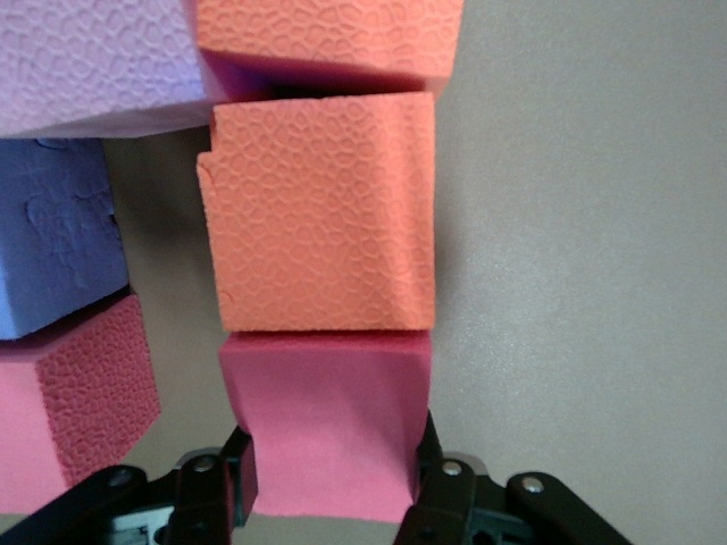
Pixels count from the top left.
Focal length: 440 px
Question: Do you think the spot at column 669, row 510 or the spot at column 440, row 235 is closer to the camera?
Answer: the spot at column 440, row 235

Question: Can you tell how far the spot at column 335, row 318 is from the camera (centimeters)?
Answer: 11.7 cm

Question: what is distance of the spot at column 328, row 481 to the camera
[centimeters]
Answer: 13.3 cm

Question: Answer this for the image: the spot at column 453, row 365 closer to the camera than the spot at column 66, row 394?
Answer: nope

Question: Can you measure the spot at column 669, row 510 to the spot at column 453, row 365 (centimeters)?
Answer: 12.1 cm

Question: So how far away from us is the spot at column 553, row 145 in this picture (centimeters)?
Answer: 15.7 cm

